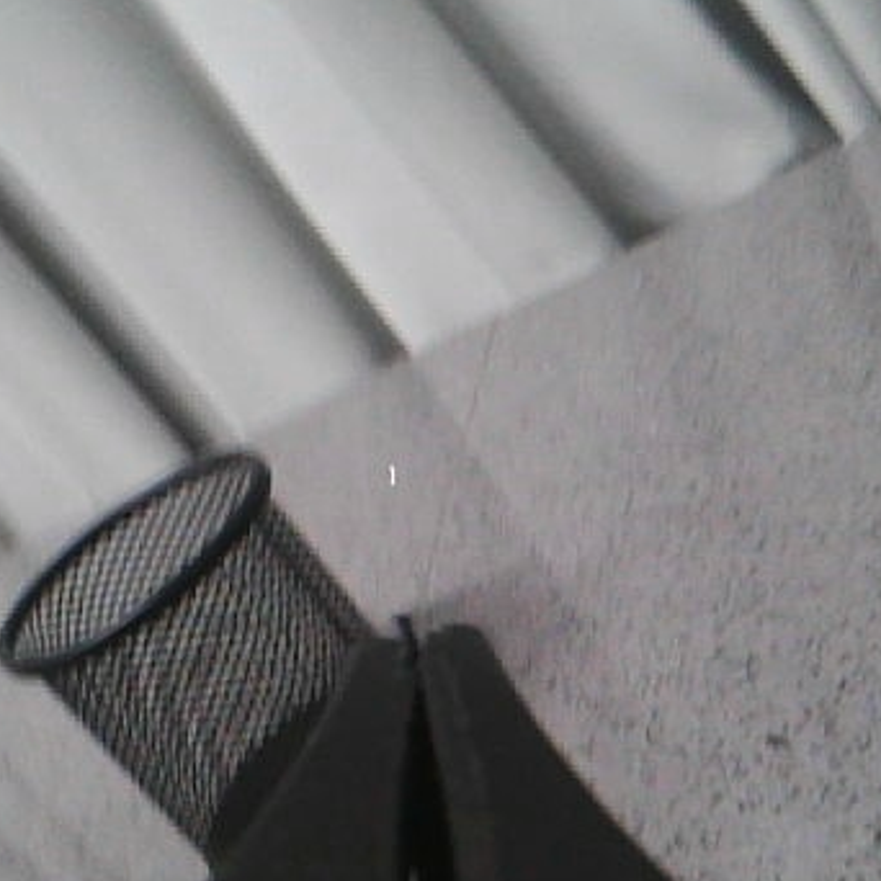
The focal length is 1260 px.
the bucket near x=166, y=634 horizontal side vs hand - Left.
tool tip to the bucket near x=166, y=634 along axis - 0.174 m.
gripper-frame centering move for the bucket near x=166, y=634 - 0.062 m to the left, 0.097 m down.
